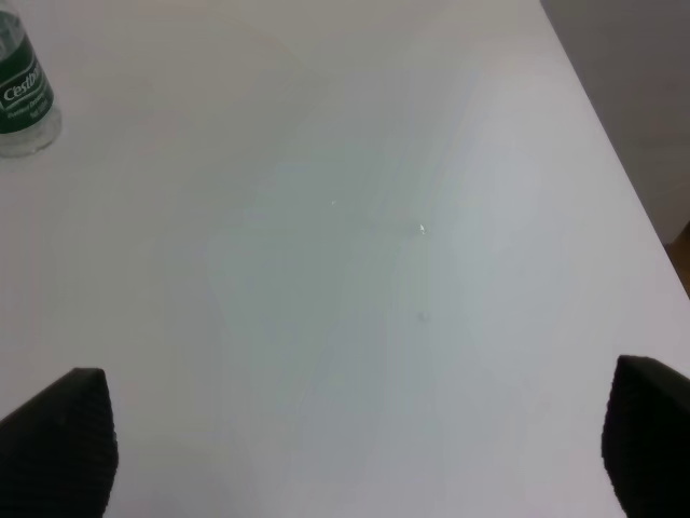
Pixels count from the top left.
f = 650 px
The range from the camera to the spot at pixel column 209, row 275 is 14.2 inches.
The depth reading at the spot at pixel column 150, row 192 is 15.5 inches.
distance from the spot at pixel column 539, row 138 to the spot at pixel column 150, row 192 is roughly 10.5 inches
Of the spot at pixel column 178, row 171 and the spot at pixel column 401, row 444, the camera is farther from the spot at pixel column 178, row 171.
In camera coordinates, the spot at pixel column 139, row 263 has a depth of 14.2 inches.
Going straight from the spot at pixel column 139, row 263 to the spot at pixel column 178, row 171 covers 2.9 inches.
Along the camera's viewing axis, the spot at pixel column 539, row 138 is 18.3 inches out.
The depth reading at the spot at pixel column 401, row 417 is 12.8 inches.
